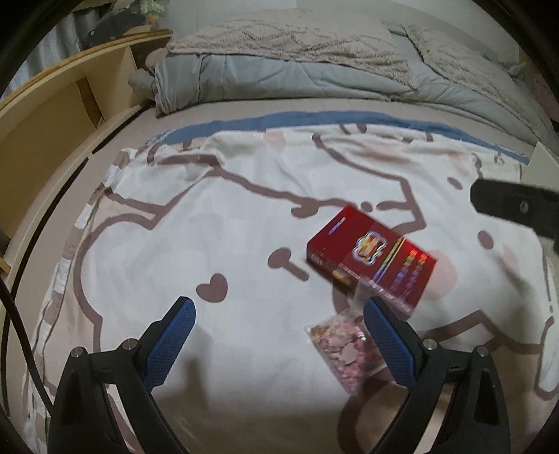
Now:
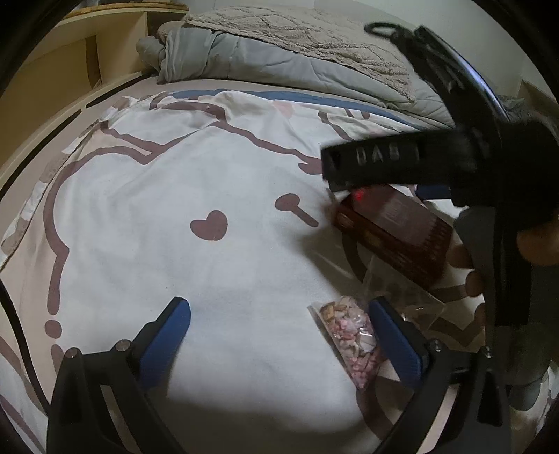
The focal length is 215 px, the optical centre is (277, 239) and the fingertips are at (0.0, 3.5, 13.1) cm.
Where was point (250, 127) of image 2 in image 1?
[243, 170]
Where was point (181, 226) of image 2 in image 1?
[189, 291]
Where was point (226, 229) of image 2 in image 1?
[227, 291]
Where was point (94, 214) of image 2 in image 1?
[116, 286]
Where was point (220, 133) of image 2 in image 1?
[215, 184]
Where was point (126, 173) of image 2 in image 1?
[136, 241]
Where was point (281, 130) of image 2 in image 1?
[273, 169]
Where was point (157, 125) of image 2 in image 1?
[156, 183]
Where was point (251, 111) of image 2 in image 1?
[242, 152]
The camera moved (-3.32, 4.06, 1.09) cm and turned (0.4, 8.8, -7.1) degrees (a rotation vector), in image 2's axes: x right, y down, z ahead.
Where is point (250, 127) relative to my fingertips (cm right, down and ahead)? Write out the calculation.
Match in image 1: (243, 170)
Lens distortion: too large to triangulate
Estimated depth ≈ 21.0 cm
Right of the camera ≈ -2.9 cm
Down from the camera ≈ -12.1 cm
From the fingertips = (right, down, depth) − fingertips = (-2.9, -12.1, 21.0) − (0.0, 3.5, 13.1) = (-2.9, -15.6, 7.9) cm
Between the fingers? no
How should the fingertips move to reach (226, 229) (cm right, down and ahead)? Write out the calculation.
Match in image 1: (227, 291)
Lens distortion: small
Without the rotation = (227, 291) rotated by (-0.4, -8.8, 7.1) degrees = (184, 286)
Disparity in y = 286 − 229 = 57 px
Pixels from centre = 286 − 239 = 47 px
Depth = (focal length × move down − pixels from centre × move ahead) ÷ disparity = (215 × 4.06 − 47 × 1.09) ÷ 57 = (872.9 − 51.23) ÷ 57 = 821.67 ÷ 57 = 14.4 cm
Right of the camera = (x − centre x) × depth ÷ focal length = (226 − 277) × 14.4 ÷ 215 = -3.4 cm
Down from the camera = (y − centre y) × depth ÷ focal length = (229 − 239) × 14.4 ÷ 215 = -0.7 cm
From the fingertips = (right, down, depth) − fingertips = (-3.4, -0.7, 14.4) − (0.0, 3.5, 13.1) = (-3.4, -4.2, 1.3) cm
Between the fingers? no
